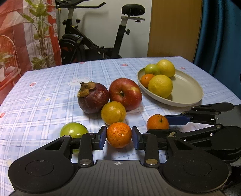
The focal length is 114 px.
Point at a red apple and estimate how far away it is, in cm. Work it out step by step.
Pixel: (125, 93)
Edges: (111, 83), (140, 103)
Span in pixels = √((140 - 111)² + (103 - 83)²) = 35 px
True span ≈ 6.9 cm
Depth = focal length × true span / span in pixels = 114 × 6.9 / 35 = 22.5 cm
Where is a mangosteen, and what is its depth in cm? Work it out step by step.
Pixel: (93, 97)
Edges: (92, 81), (95, 113)
Span in pixels = √((95 - 92)² + (113 - 81)²) = 32 px
True span ≈ 5.8 cm
Depth = focal length × true span / span in pixels = 114 × 5.8 / 32 = 20.7 cm
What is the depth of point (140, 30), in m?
1.046
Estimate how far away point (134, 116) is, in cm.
22.7
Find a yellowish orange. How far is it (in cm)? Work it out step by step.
Pixel: (113, 113)
Edges: (101, 115), (125, 110)
Span in pixels = √((125 - 101)² + (115 - 110)²) = 25 px
True span ≈ 4.3 cm
Depth = focal length × true span / span in pixels = 114 × 4.3 / 25 = 19.6 cm
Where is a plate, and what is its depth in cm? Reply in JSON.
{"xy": [188, 96], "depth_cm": 27.1}
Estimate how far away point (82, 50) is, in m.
1.036
